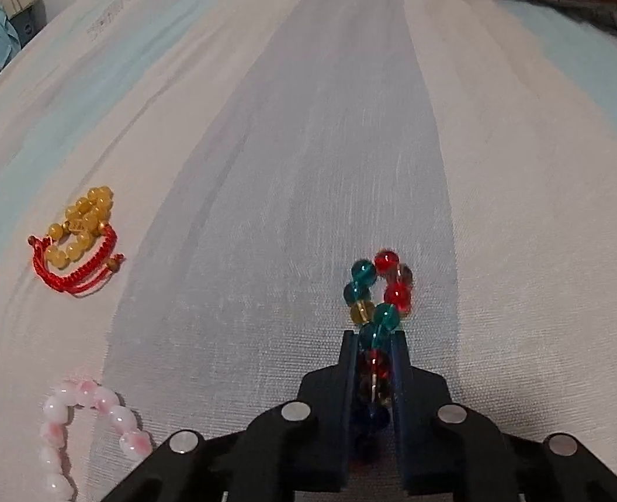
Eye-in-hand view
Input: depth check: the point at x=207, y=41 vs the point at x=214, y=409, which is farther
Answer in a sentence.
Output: As for the point at x=207, y=41 and the point at x=214, y=409, the farther away is the point at x=207, y=41.
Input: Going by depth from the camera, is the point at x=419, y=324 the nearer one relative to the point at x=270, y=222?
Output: yes
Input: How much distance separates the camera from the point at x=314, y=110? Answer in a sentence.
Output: The camera is separated from the point at x=314, y=110 by 22.0 centimeters.
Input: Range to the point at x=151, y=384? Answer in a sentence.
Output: The distance between the lens and the point at x=151, y=384 is 12.6 centimeters.
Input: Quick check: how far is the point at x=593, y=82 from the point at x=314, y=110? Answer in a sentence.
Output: The point at x=593, y=82 and the point at x=314, y=110 sit about 25.2 centimeters from each other.
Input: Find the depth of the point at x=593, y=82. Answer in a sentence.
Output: The depth of the point at x=593, y=82 is 21.9 centimeters.
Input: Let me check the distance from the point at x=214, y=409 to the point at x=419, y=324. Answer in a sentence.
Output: distance from the point at x=214, y=409 to the point at x=419, y=324 is roughly 8.1 centimeters
